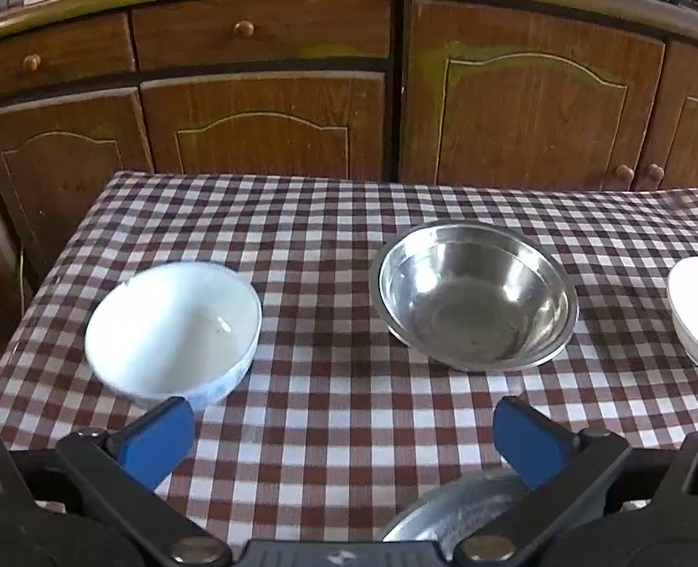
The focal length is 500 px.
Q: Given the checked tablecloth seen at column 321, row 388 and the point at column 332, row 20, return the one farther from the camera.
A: point at column 332, row 20
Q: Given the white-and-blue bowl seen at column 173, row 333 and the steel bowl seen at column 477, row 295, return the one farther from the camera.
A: steel bowl
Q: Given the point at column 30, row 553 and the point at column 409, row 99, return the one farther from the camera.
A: point at column 409, row 99
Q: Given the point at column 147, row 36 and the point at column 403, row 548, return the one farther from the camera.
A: point at column 147, row 36
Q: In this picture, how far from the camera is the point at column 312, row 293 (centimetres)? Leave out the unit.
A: 44.1
